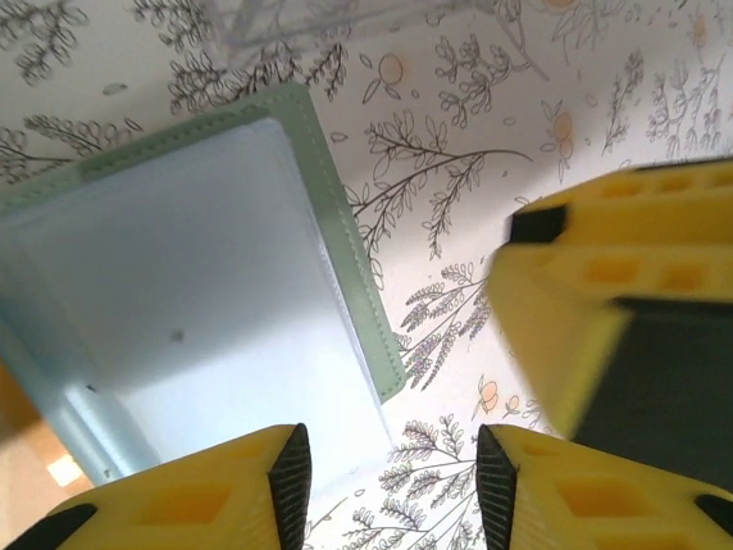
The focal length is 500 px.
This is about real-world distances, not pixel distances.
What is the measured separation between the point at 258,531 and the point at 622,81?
0.244 metres

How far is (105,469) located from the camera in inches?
4.59

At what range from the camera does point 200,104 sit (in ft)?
0.393

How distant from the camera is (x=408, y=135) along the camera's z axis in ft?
0.520

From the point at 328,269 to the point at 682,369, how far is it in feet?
0.312

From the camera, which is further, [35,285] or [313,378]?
[313,378]

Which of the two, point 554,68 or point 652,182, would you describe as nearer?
point 652,182

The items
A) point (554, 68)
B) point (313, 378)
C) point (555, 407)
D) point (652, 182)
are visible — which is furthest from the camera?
point (554, 68)

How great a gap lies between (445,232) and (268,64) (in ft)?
0.269

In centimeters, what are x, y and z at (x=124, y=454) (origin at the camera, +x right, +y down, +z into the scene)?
(-5.7, 4.2, 12.0)

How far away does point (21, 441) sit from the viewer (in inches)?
4.11

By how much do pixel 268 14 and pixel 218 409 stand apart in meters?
0.103

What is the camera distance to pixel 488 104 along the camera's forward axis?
17.7 centimetres

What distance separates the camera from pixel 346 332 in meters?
0.157

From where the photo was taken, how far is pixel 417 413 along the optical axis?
18.4 cm

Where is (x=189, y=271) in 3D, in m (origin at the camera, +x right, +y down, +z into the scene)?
(-0.044, -0.001, 0.124)

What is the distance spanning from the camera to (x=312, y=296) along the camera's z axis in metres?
0.147

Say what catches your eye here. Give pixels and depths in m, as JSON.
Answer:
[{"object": "card holder", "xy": [187, 266], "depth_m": 0.124}, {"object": "table", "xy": [485, 122], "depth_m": 0.178}]
